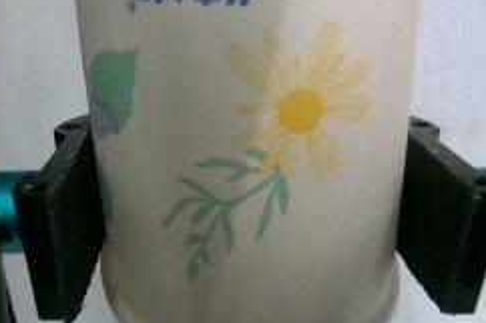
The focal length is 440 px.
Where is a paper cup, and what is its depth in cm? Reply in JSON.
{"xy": [250, 21], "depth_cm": 6.3}
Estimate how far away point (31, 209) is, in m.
0.074
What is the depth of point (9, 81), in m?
0.175
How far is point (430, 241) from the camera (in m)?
0.086
